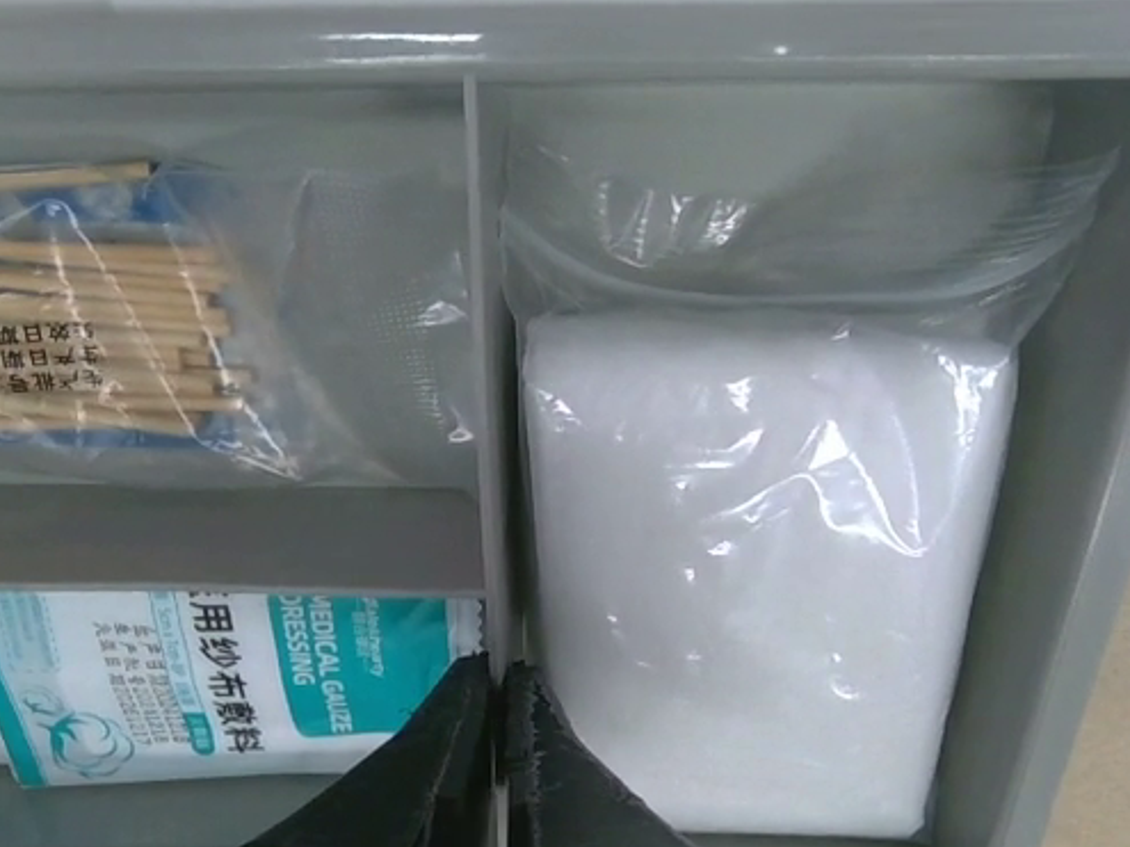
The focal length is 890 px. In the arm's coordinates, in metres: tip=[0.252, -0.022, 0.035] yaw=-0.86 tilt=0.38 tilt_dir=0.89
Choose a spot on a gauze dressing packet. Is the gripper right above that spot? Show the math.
Gauze dressing packet: at (147, 681)
Where the gripper would land: (509, 616)
Error right in the image ≈ -0.065 m
Error up in the image ≈ -0.009 m
Image right, in the arm's axes = (cos(yaw), sin(yaw)) = (cos(-0.86), sin(-0.86)) = (0.652, -0.758)
Image up, in the arm's axes = (-sin(yaw), cos(yaw)) = (0.758, 0.652)
Move = error right × image right + error up × image up = -0.065 × (0.652, -0.758) + (-0.009) × (0.758, 0.652) = (-0.049, 0.043) m
Goal = tip + move = (0.252, -0.022) + (-0.049, 0.043) = (0.203, 0.021) m
Distance to move = √((-0.049)² + 0.043²) = 0.065 m
Lined up (within 0.02 m)? 0.065 ≥ 0.02, so no
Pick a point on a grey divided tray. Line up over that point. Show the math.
Grey divided tray: at (1094, 430)
Where the gripper would land: (509, 616)
Error right in the image ≈ 0.081 m
Error up in the image ≈ 0.049 m
Image right, in the arm's axes = (cos(yaw), sin(yaw)) = (cos(-0.86), sin(-0.86)) = (0.652, -0.758)
Image up, in the arm's axes = (-sin(yaw), cos(yaw)) = (0.758, 0.652)
Move = error right × image right + error up × image up = 0.081 × (0.652, -0.758) + 0.049 × (0.758, 0.652) = (0.090, -0.029) m
Goal = tip + move = (0.252, -0.022) + (0.090, -0.029) = (0.342, -0.051) m
Distance to move = √(0.090² + (-0.029)²) = 0.095 m
Lined up already (within 0.02 m)? 0.095 ≥ 0.02, so no
